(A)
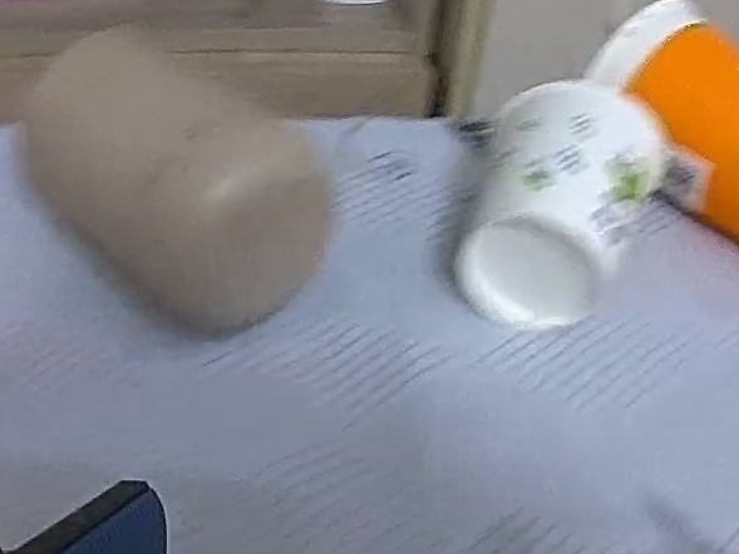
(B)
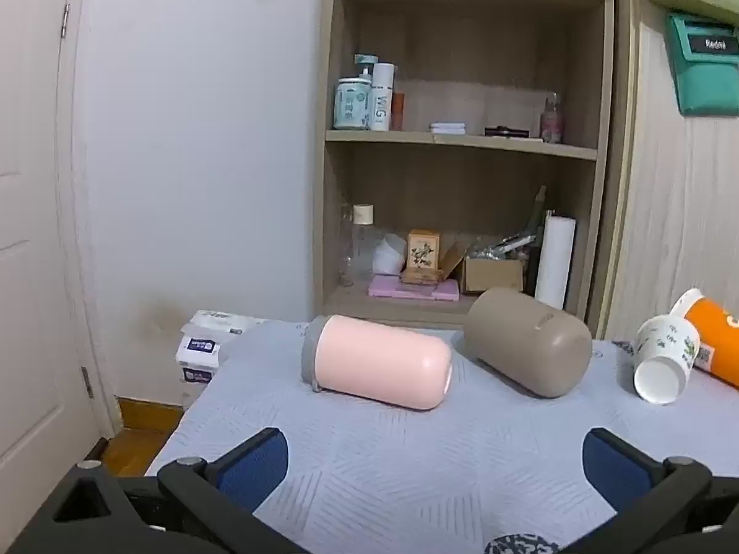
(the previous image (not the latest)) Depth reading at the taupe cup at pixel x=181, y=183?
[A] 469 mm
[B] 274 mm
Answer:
B
